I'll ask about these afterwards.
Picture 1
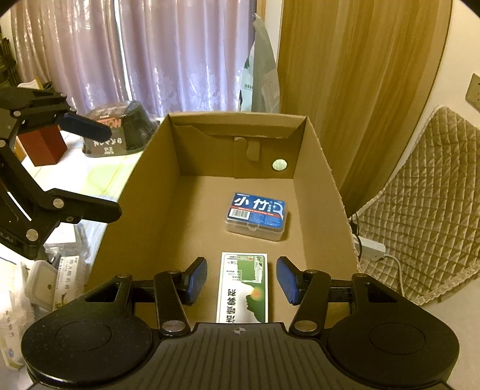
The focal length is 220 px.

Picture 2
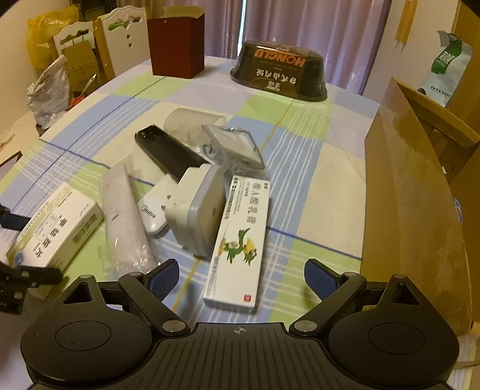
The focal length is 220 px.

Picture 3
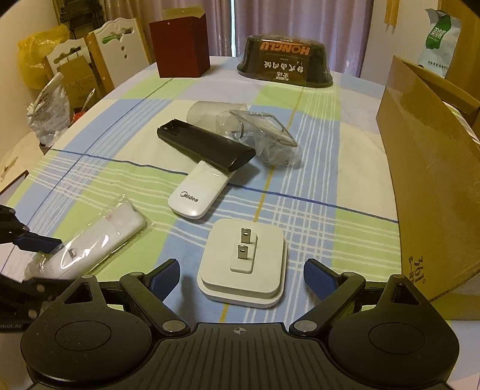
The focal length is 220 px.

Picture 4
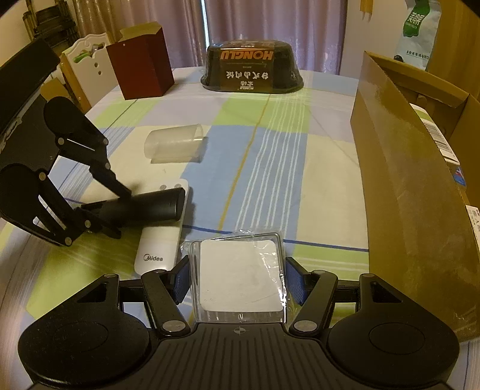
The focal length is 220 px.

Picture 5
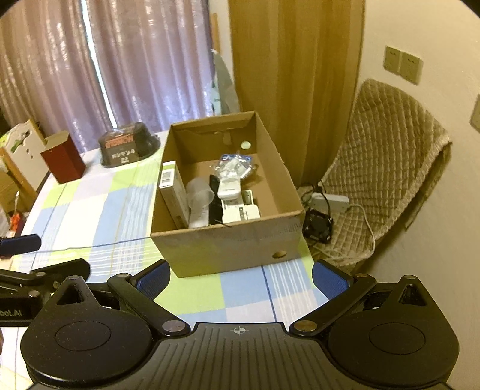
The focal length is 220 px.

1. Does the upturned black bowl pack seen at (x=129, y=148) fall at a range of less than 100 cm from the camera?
Yes
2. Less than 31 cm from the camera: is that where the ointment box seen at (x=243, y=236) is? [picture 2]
Yes
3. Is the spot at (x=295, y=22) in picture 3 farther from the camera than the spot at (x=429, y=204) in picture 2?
Yes
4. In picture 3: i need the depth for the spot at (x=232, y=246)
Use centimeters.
13.5
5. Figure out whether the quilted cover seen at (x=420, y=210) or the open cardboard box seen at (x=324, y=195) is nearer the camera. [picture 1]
open cardboard box
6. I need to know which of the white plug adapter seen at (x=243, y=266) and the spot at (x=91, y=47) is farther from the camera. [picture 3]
spot at (x=91, y=47)
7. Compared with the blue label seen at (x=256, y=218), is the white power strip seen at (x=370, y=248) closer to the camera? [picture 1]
No
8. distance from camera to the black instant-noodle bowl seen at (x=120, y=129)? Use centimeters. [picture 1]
40.3
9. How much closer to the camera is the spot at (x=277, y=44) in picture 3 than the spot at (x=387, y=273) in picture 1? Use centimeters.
23.0
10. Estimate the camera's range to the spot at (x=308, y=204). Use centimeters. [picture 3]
21.4
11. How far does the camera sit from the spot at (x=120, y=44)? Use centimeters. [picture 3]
77.3
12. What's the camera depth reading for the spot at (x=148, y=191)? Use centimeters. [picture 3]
22.8
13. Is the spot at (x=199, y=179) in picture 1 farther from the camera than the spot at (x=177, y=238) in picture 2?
Yes
